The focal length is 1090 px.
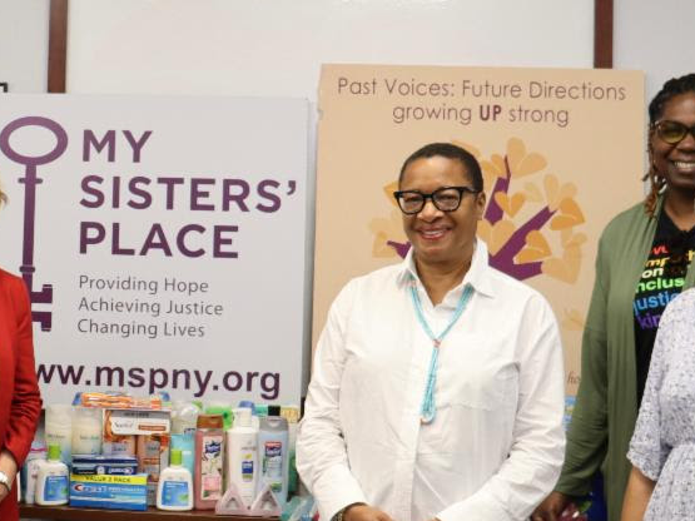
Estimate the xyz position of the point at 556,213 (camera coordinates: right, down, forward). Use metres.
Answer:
(0.57, -0.13, 3.08)

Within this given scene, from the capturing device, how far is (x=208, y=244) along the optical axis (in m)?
3.08

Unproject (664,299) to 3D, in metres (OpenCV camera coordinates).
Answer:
(0.63, 0.08, 2.26)

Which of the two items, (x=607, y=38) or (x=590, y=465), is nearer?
(x=590, y=465)

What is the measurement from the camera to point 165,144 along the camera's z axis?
308 cm

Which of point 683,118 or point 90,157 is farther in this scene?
point 90,157

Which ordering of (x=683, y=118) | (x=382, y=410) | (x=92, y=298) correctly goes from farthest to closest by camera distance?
(x=92, y=298) → (x=683, y=118) → (x=382, y=410)

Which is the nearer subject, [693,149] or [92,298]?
[693,149]

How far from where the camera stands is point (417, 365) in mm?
1989

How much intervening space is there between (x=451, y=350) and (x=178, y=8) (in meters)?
1.64

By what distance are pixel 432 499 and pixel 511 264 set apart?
1.24 m

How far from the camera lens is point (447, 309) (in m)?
2.05

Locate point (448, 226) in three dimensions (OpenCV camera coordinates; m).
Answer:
(0.18, -0.06, 2.02)

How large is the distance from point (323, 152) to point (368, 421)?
1.25 m

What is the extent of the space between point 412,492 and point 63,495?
1.06 metres

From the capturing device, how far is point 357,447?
2020 mm

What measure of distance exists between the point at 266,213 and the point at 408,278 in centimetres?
105

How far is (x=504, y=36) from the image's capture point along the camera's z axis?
319 cm

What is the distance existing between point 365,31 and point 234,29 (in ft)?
1.23

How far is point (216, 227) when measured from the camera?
3.08 m

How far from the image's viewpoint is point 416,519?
6.38 ft

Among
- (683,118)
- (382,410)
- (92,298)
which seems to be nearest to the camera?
(382,410)

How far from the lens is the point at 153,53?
3179 mm
